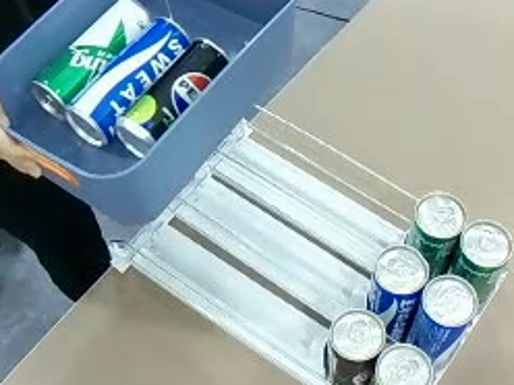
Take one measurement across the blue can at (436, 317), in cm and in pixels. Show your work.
Actual size: about 4.9 cm
Edges: (418, 310), (466, 330)
Apparent size = sqrt((466 - 418)^2 + (330 - 310)^2) = 52 px
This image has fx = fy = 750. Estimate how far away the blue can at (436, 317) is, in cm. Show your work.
Distance = focal length * actual size / apparent size = 750 * 4.9 / 52 = 70.7 cm
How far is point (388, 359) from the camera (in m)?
0.656
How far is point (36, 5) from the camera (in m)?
0.786
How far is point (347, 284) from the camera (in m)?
0.826
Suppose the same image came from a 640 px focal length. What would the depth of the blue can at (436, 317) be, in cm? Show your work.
Distance = focal length * actual size / apparent size = 640 * 4.9 / 52 = 60.3 cm
